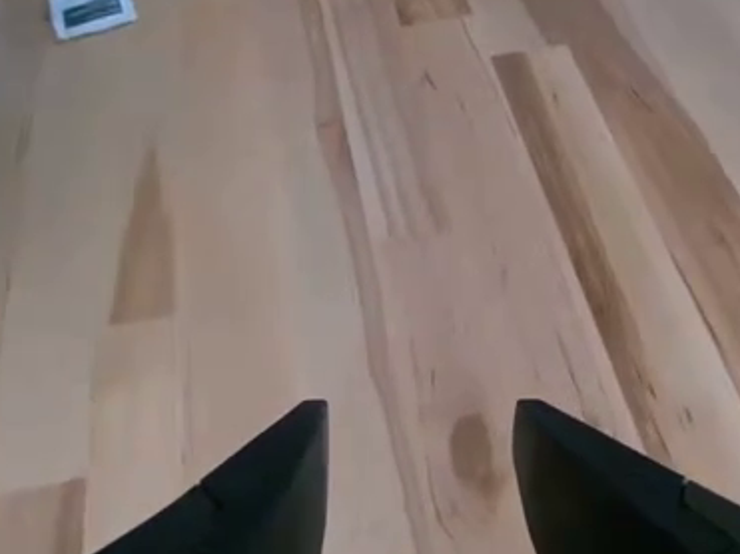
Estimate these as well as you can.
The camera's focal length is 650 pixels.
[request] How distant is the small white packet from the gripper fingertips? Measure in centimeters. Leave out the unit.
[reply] 41.7
